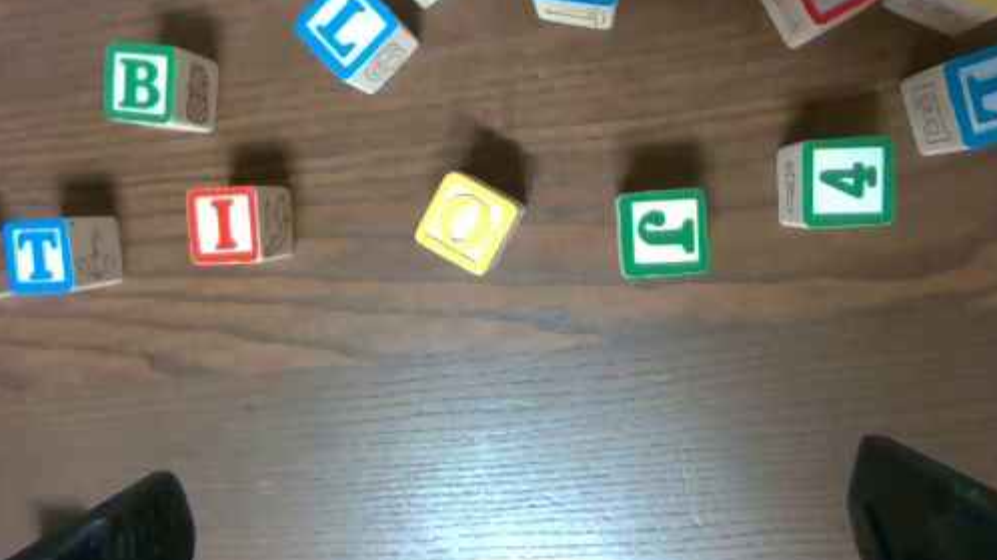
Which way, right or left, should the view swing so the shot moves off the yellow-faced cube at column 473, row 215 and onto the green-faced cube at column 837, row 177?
Right.

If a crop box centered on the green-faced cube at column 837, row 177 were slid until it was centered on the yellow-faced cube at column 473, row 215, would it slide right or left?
Left.

